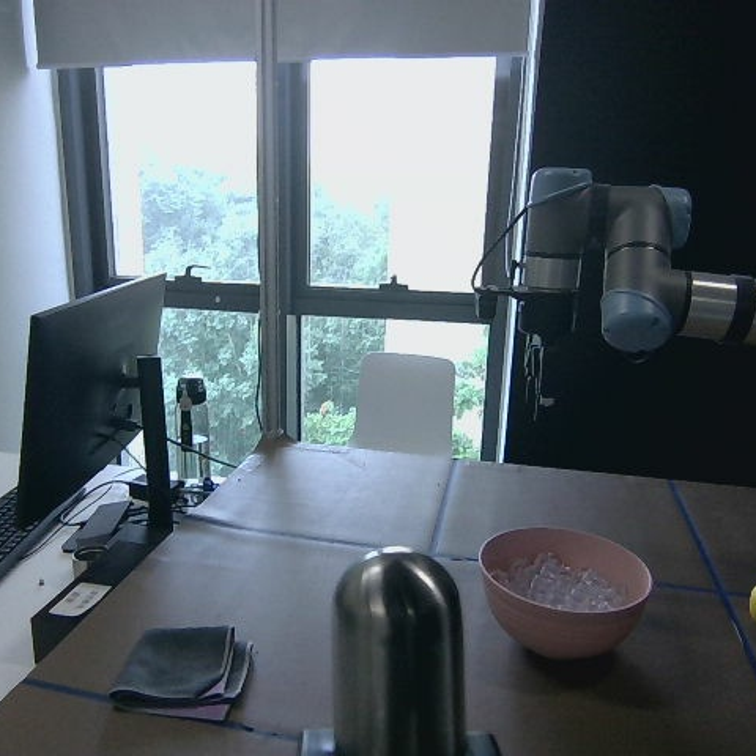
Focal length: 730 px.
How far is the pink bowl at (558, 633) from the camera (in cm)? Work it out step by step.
Actual span ≈ 18.4 cm
Edge pixels: (485, 592), (649, 592)
Span in pixels = 649 - 485 = 164 px
Distance = focal length * actual span / span in pixels = 730 * 18.4 / 164 = 81.9 cm
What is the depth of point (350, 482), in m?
1.337
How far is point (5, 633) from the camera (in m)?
1.045
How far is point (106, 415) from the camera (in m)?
1.256
